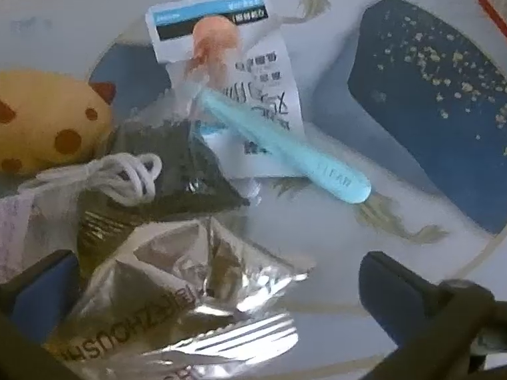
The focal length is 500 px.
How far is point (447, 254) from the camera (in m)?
0.189
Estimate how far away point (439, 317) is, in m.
0.077
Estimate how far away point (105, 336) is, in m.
0.130
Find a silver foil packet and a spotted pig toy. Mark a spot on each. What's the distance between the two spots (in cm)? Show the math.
Silver foil packet: pixel (176, 284), depth ≈ 14.0 cm
Spotted pig toy: pixel (17, 121), depth ≈ 19.8 cm
Offset in the image plane ≈ 8.9 cm
Depth offset = 19.8 - 14.0 = 5.8 cm
Distance = √(offset in the image plane² + depth offset²) = √(8.9² + 5.8²) = 10.6 cm
